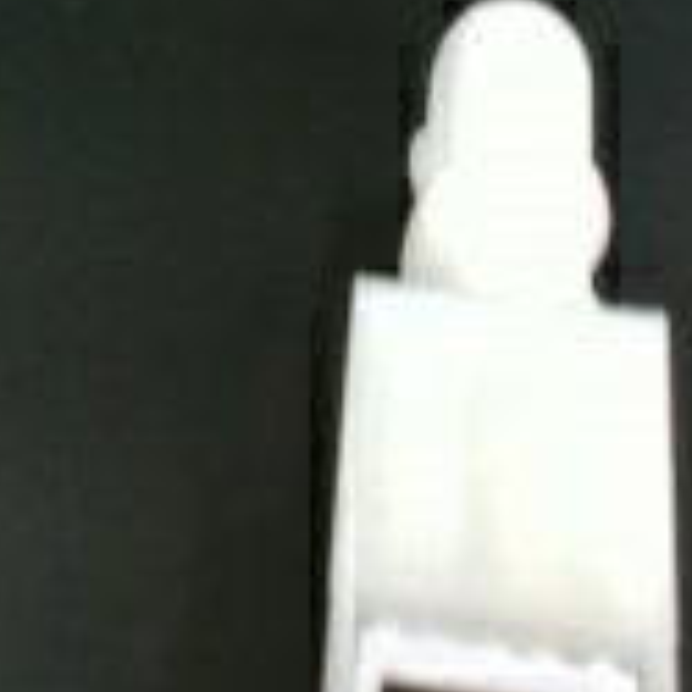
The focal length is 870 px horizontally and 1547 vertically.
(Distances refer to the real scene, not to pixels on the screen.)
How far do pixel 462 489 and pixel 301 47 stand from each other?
0.06 meters

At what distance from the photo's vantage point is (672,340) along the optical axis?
0.11m

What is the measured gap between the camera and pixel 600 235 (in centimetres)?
9.3

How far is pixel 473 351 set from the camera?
0.08m

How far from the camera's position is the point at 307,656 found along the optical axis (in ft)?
0.35

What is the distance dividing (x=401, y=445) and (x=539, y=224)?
0.074 ft

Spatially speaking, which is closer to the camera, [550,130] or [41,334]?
[550,130]

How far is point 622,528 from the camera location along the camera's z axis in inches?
2.99

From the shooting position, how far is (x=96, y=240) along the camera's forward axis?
0.12 meters

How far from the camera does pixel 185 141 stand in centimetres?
12.8

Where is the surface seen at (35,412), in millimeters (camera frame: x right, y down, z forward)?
(-41, 5, 119)

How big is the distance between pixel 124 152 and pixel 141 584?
0.123 ft

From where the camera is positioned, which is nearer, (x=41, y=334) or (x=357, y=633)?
(x=357, y=633)

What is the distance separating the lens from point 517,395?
8.0cm

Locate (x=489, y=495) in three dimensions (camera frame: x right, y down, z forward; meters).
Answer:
(0.013, 0.008, 0.078)

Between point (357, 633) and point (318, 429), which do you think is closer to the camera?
point (357, 633)

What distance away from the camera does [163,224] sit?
4.91 inches

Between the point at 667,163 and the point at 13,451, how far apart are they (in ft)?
0.30

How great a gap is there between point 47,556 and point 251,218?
0.119ft

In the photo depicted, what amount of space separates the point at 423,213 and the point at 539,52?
15mm

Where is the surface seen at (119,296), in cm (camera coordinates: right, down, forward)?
(-3.1, -0.4, 12.2)
